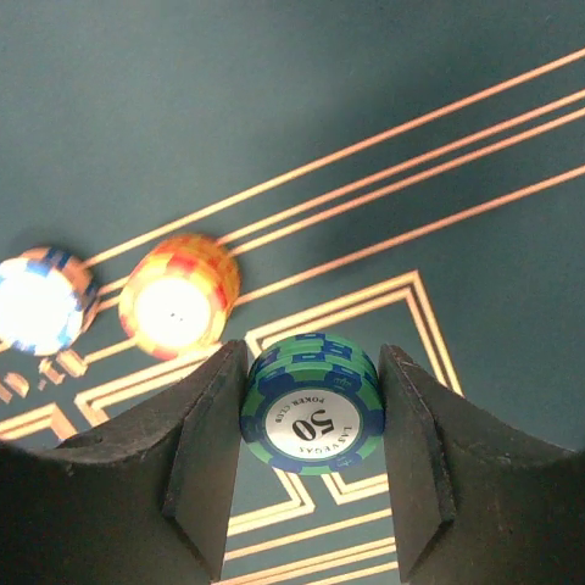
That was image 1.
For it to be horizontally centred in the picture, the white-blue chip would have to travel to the right.
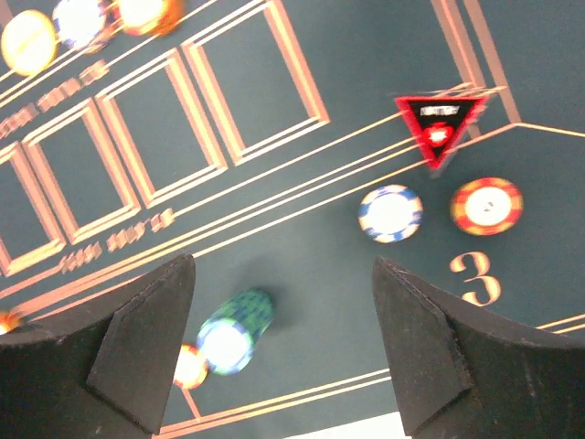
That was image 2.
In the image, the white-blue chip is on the right.
